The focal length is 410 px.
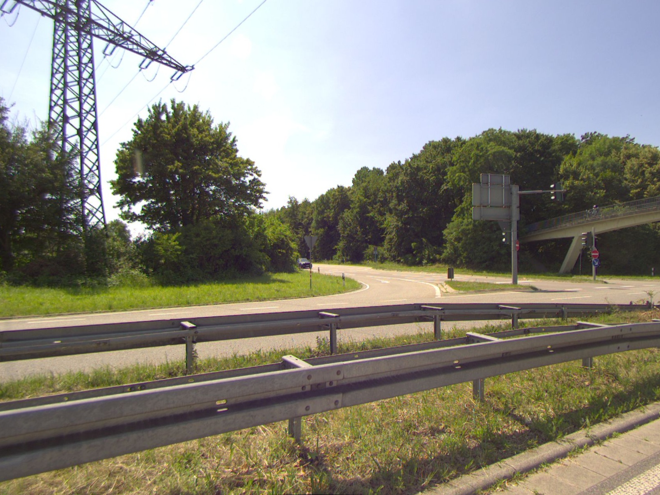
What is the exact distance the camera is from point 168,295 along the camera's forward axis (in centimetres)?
1620

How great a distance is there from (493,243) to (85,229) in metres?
45.5

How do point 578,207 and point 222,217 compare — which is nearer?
point 222,217

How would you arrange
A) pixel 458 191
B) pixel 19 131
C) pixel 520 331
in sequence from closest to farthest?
1. pixel 520 331
2. pixel 19 131
3. pixel 458 191

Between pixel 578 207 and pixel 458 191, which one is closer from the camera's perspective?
pixel 578 207

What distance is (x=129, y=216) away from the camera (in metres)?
29.7

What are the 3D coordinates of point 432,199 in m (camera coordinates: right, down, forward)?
(19.21, -8.54, 76.73)

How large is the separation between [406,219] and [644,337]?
211 ft

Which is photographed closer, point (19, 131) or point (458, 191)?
point (19, 131)

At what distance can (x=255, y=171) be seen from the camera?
29882 mm

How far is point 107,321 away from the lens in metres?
9.80

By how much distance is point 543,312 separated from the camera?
888 centimetres

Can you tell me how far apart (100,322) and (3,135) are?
14.5 m

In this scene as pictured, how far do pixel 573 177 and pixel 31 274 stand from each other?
5578cm

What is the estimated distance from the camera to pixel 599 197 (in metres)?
53.8

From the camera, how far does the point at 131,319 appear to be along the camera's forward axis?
403 inches

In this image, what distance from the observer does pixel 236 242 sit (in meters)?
25.3

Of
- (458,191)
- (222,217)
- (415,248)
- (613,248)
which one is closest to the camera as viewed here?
(222,217)

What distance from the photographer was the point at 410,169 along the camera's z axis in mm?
67094

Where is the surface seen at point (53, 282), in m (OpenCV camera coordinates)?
(-12.41, 1.50, 17.84)

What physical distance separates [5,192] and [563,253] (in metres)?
52.2

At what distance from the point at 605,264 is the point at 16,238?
55.3 meters

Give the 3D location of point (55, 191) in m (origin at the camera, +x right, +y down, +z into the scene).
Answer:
(-13.26, -2.60, 19.27)
